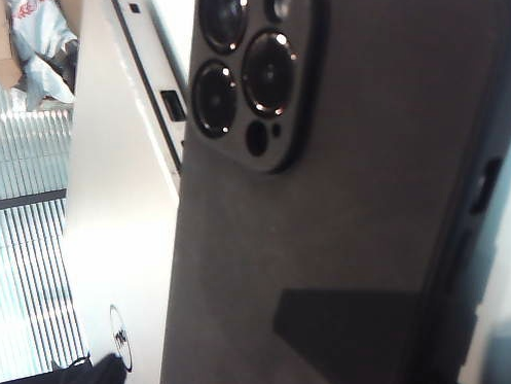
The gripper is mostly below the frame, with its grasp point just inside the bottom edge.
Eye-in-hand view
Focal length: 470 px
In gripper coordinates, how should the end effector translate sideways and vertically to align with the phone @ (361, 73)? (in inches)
0.7 inches right, then 2.2 inches up
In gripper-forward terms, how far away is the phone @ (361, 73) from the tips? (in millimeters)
17 millimeters
